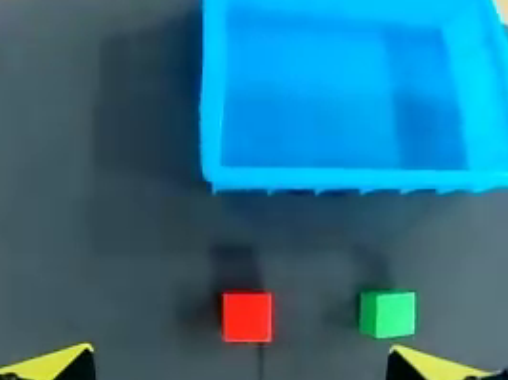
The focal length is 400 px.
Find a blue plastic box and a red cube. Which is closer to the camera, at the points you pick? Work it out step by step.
Blue plastic box: at (359, 71), depth ≈ 29.7 cm
Red cube: at (245, 310), depth ≈ 24.0 cm
Depths: 24.0 < 29.7
Closer to the camera: red cube
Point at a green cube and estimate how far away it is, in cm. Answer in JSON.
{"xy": [388, 310], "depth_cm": 24.7}
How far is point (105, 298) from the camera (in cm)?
25.9
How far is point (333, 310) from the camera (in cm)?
27.2
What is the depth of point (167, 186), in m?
0.275
